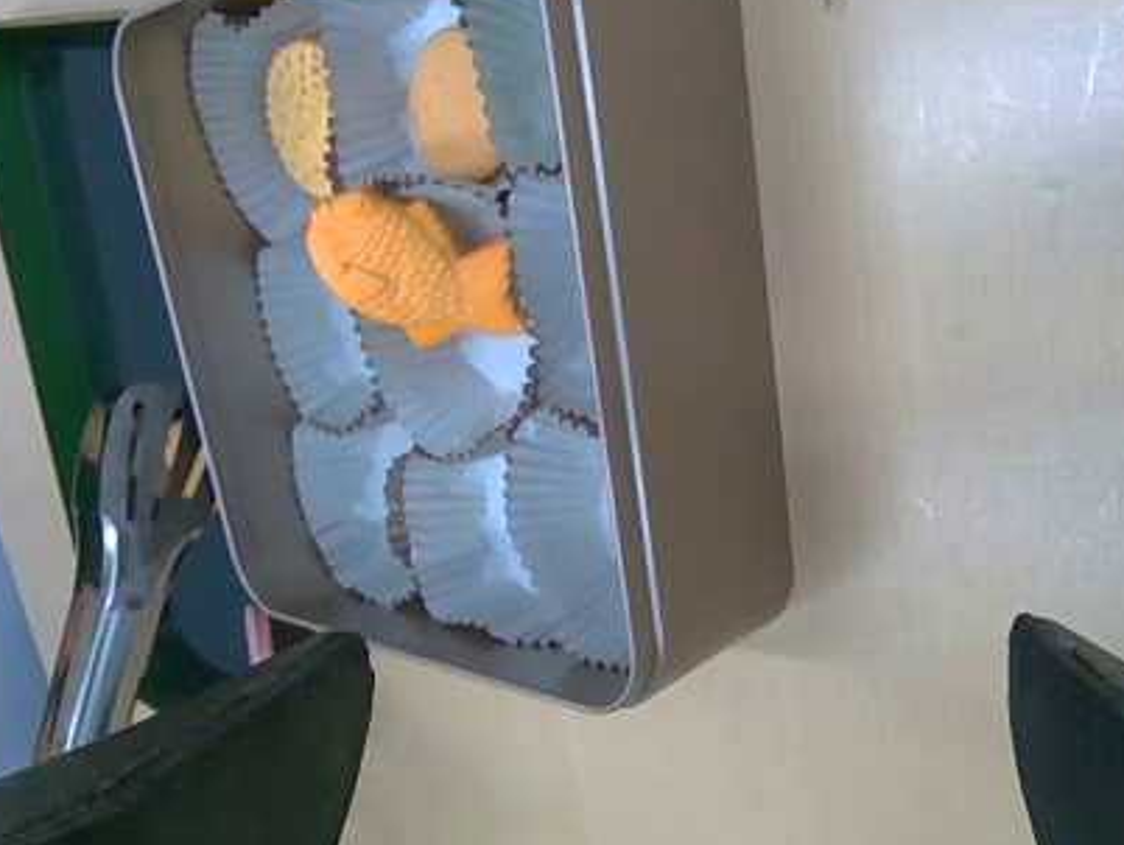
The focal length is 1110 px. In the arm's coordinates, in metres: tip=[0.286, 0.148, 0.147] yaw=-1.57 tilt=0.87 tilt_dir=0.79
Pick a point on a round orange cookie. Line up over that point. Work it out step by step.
Round orange cookie: pixel (448, 113)
Going straight down, the gripper lands at: (1057, 467)
Error right in the image ≈ -0.167 m
Error up in the image ≈ 0.077 m
Image right, in the arm's axes = (cos(yaw), sin(yaw)) = (cos(-1.57), sin(-1.57)) = (0.001, -1.000)
Image up, in the arm's axes = (-sin(yaw), cos(yaw)) = (1.000, 0.001)
Move = error right × image right + error up × image up = -0.167 × (0.001, -1.000) + 0.077 × (1.000, 0.001) = (0.077, 0.167) m
Goal = tip + move = (0.286, 0.148) + (0.077, 0.167) = (0.363, 0.315) m
Distance to move = √(0.077² + 0.167²) = 0.184 m
Lined up already (within 0.02 m)? 0.184 ≥ 0.02, so no
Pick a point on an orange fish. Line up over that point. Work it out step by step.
Orange fish: pixel (387, 253)
Going straight down, the gripper lands at: (1057, 467)
Error right in the image ≈ -0.172 m
Error up in the image ≈ 0.041 m
Image right, in the arm's axes = (cos(yaw), sin(yaw)) = (cos(-1.57), sin(-1.57)) = (0.001, -1.000)
Image up, in the arm's axes = (-sin(yaw), cos(yaw)) = (1.000, 0.001)
Move = error right × image right + error up × image up = -0.172 × (0.001, -1.000) + 0.041 × (1.000, 0.001) = (0.041, 0.172) m
Goal = tip + move = (0.286, 0.148) + (0.041, 0.172) = (0.327, 0.320) m
Distance to move = √(0.041² + 0.172²) = 0.177 m
Lined up already (within 0.02 m)? 0.177 ≥ 0.02, so no
